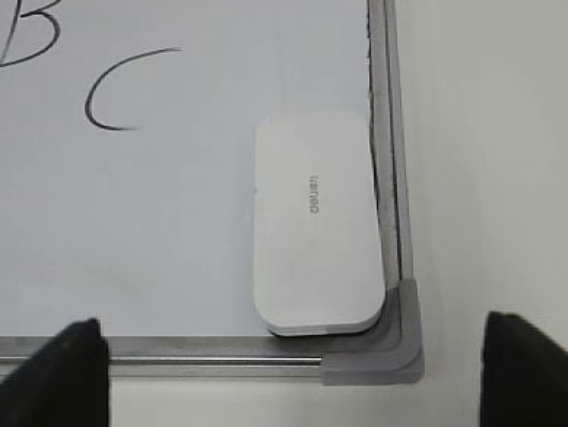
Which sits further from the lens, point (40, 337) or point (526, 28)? Point (526, 28)
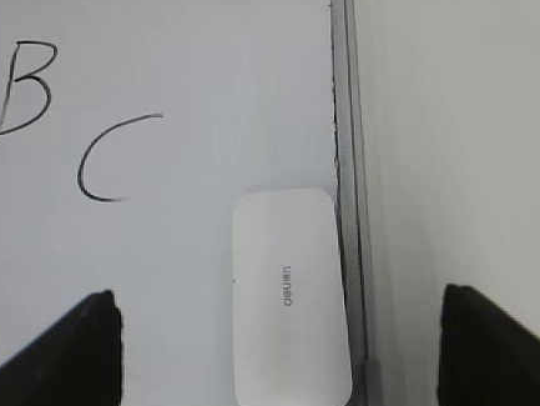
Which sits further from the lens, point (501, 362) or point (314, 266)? Point (314, 266)
